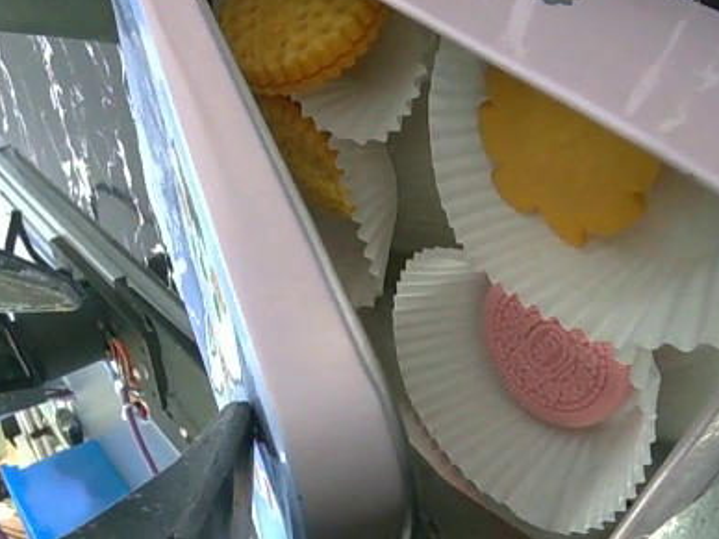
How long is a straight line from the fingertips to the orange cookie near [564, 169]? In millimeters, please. Close to 76 mm.
